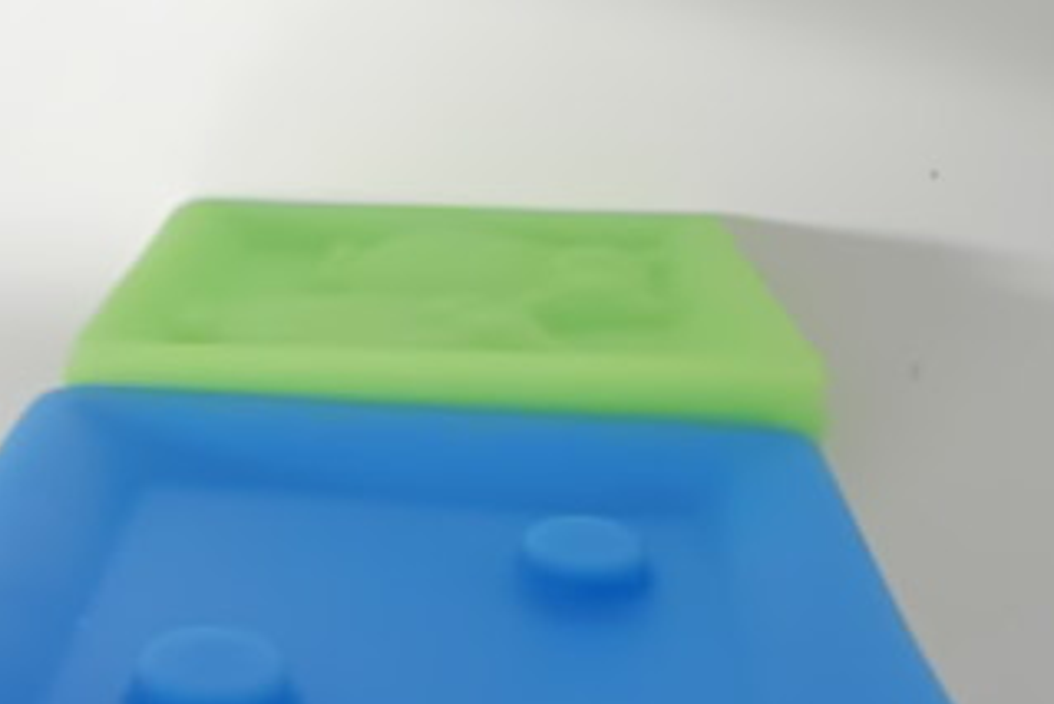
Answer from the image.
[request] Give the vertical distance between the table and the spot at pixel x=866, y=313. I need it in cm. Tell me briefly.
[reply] The spot at pixel x=866, y=313 is 0.0 centimetres above the table.
